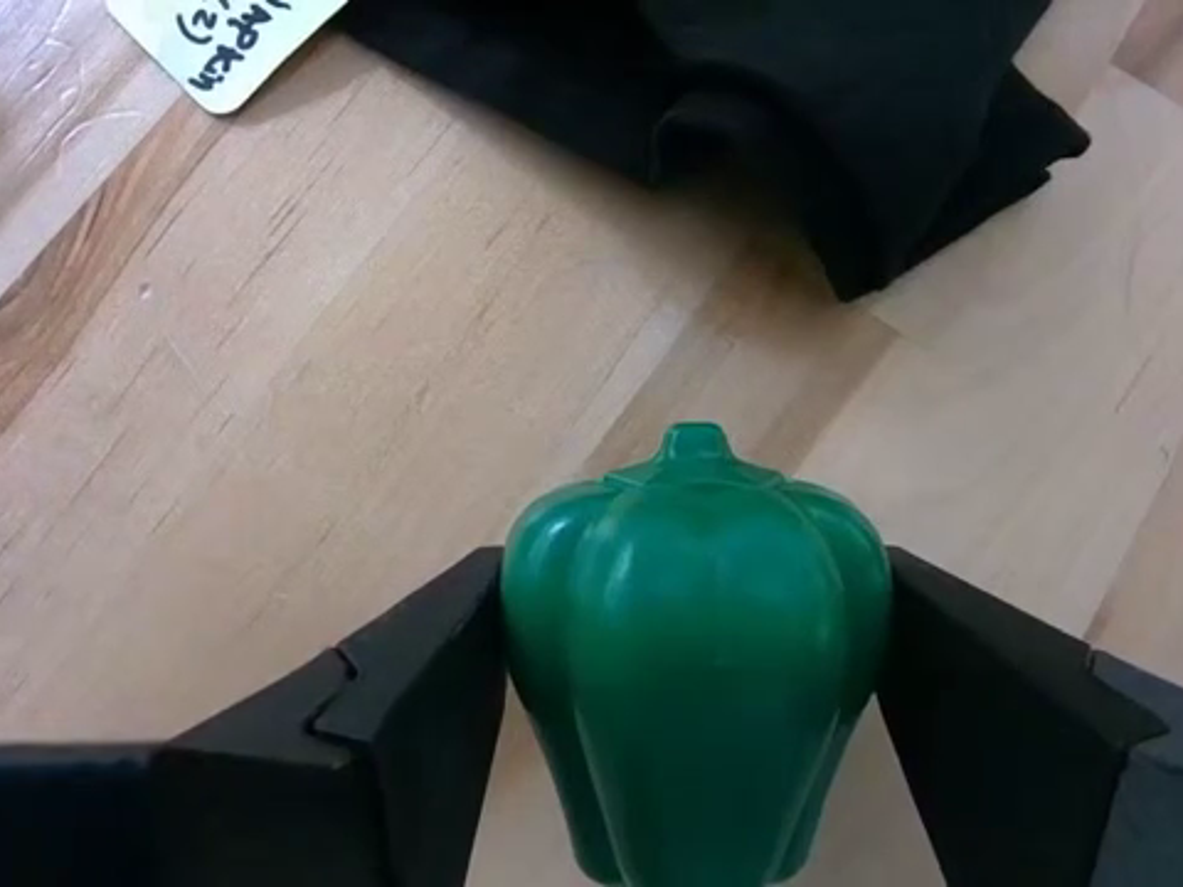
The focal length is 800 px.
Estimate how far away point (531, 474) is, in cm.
12.8
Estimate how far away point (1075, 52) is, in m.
0.149
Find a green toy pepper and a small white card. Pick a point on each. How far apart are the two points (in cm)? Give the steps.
Green toy pepper: pixel (698, 580), depth ≈ 8.4 cm
Small white card: pixel (220, 40), depth ≈ 13.6 cm
Offset across the image ≈ 11.4 cm
Depth offset = 13.6 − 8.4 = 5.2 cm
Total distance = √(offset across the image² + depth offset²) = √(11.4² + 5.2²) = 12.5 cm
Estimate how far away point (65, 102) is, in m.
0.137
